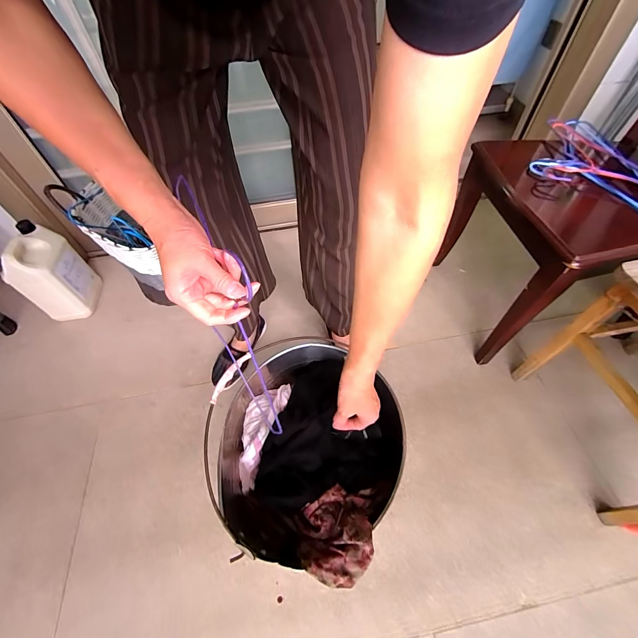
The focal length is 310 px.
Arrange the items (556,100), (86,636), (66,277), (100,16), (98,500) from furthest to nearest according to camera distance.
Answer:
(556,100) → (66,277) → (98,500) → (86,636) → (100,16)

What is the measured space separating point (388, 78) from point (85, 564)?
968 millimetres

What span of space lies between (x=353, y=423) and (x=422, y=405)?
0.42 m

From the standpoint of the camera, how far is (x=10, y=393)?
916mm

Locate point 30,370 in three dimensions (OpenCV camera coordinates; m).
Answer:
(-0.879, 0.156, 0.956)

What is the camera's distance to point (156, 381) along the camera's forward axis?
2.908ft

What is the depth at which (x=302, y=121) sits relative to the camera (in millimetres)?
489

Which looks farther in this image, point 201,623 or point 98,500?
point 98,500

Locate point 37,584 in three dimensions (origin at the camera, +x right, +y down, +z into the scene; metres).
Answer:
(-0.566, 0.533, 0.630)

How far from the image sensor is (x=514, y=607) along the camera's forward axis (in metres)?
0.59

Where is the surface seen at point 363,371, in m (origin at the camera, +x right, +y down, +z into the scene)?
(0.058, 0.069, 0.411)

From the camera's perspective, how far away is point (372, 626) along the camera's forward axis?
1.919 feet

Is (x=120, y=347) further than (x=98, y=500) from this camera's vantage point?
Yes

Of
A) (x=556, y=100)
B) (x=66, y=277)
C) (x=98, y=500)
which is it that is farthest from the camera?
(x=556, y=100)

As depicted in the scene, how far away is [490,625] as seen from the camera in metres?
0.58

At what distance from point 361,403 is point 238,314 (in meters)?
0.21

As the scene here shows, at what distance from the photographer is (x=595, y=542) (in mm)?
655

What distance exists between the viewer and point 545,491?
0.71 m

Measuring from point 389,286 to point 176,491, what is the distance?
71.7 centimetres

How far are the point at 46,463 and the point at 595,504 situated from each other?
128.6cm

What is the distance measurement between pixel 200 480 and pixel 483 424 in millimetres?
709

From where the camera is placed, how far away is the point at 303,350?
61.6cm

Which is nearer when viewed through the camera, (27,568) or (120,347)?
(27,568)
